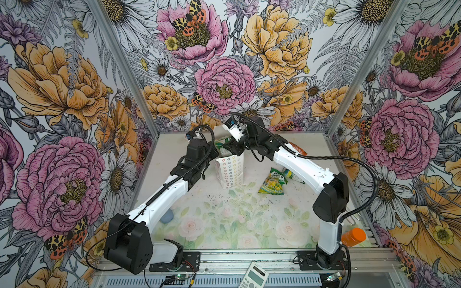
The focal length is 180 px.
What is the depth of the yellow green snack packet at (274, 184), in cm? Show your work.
Real size ≈ 10.7 cm
Endpoints: (265, 179), (283, 189)
Size in pixels = √((283 - 265)² + (189 - 179)²) = 21 px
Depth = focal length × real size / size in pixels = 180 × 10.7 / 21 = 91.7 cm
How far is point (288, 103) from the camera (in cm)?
110.7
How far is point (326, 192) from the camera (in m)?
0.475
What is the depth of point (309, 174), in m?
0.521
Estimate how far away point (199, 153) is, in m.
0.624
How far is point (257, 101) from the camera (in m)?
1.092
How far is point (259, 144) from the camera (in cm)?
63.9
